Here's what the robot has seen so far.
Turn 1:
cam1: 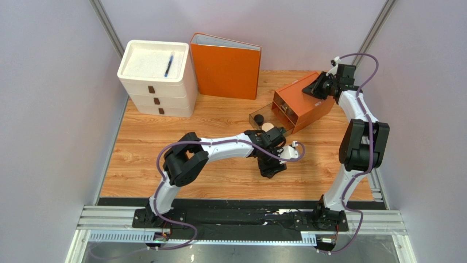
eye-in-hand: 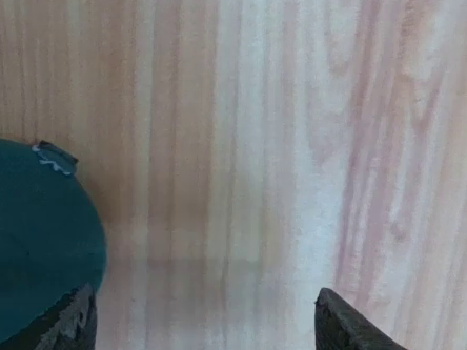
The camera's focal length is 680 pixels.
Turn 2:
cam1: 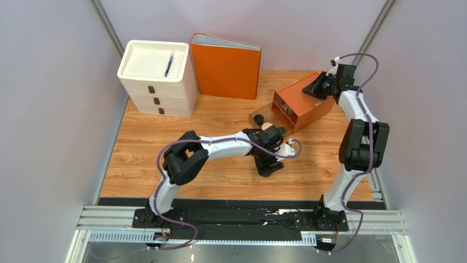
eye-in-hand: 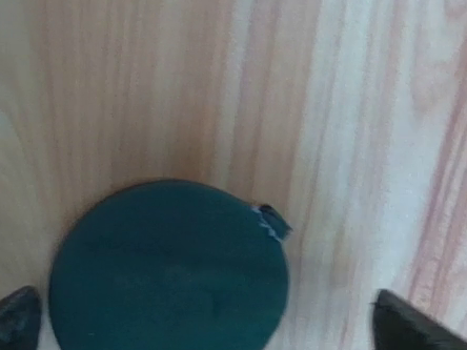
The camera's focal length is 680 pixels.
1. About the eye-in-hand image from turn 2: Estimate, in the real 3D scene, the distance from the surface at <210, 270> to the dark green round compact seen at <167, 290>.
1.0 cm
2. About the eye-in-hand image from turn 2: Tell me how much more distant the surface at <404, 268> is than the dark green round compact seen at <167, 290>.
2.2 cm
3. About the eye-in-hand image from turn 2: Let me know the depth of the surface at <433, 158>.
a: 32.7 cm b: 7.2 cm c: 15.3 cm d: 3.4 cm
c
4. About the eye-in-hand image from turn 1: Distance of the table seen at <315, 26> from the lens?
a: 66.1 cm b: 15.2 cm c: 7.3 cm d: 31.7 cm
b
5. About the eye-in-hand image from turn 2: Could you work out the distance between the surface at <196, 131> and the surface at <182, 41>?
1.8 cm
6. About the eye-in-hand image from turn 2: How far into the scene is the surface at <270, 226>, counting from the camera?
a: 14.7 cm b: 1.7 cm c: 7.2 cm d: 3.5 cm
a
